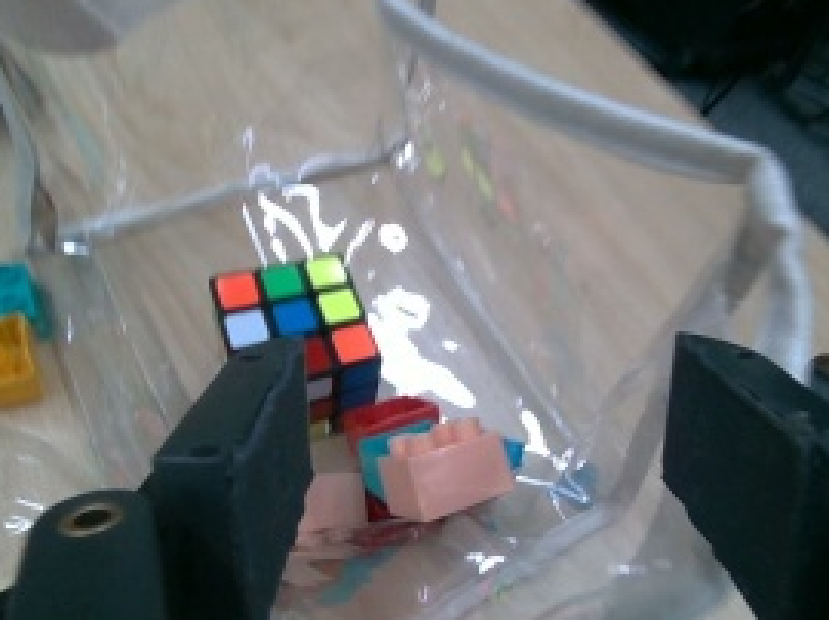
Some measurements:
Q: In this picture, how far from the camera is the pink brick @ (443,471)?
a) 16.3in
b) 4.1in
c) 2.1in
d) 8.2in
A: d) 8.2in
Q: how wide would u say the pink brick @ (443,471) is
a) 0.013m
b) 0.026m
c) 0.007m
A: b) 0.026m
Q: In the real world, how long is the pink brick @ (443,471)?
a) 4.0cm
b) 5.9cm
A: a) 4.0cm
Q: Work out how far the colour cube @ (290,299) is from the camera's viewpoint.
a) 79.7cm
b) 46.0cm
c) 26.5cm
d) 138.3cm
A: c) 26.5cm
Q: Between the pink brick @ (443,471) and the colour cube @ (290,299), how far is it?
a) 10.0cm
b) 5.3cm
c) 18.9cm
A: a) 10.0cm
